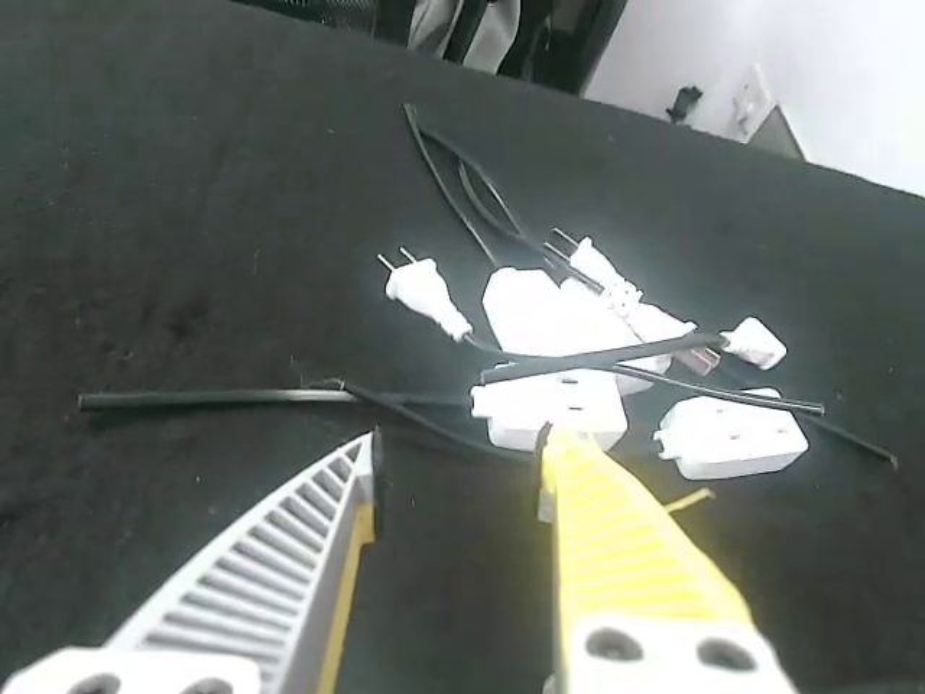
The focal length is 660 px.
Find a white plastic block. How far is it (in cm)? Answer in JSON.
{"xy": [717, 440], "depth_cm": 25.0}
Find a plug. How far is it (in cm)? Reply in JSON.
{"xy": [415, 282], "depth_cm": 26.7}
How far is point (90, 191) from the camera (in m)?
0.267
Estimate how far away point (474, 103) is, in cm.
38.3
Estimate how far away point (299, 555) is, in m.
0.091
